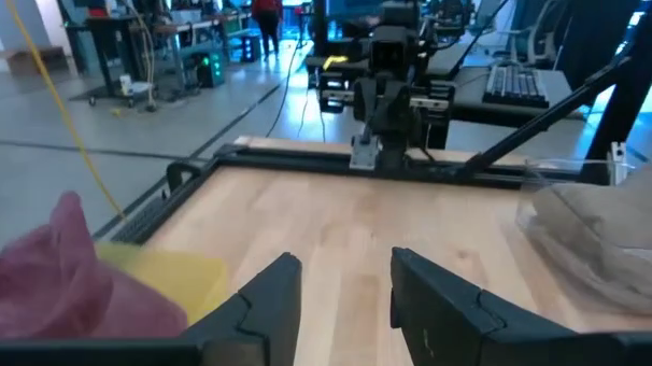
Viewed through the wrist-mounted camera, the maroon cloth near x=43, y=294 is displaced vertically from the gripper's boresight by 107 mm down.
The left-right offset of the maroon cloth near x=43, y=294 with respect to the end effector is 218 mm to the left.
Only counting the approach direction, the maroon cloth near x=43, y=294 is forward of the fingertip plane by 129 mm.
